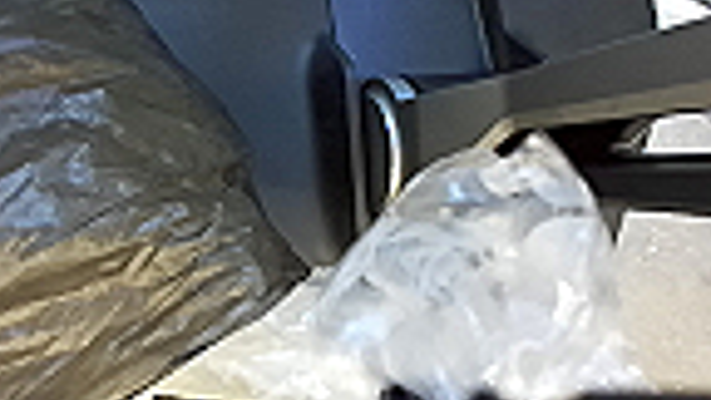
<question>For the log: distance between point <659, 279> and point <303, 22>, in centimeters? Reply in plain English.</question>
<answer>roughly 110.1cm</answer>
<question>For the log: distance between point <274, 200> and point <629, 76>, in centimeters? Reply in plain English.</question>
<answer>roughly 26.8cm</answer>
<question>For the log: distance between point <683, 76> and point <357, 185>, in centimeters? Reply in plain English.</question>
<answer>roughly 24.4cm</answer>
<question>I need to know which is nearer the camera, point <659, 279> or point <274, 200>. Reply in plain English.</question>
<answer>Pretty sure it's point <274, 200>.</answer>
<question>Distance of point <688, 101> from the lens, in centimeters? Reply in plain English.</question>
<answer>It's roughly 18.3cm from the lens.</answer>
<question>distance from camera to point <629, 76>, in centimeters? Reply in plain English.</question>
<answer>Close to 19.9cm.</answer>
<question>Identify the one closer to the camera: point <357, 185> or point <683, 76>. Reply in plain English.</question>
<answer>Point <683, 76>.</answer>
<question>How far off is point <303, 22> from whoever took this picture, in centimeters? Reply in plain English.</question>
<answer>40.6cm, roughly.</answer>
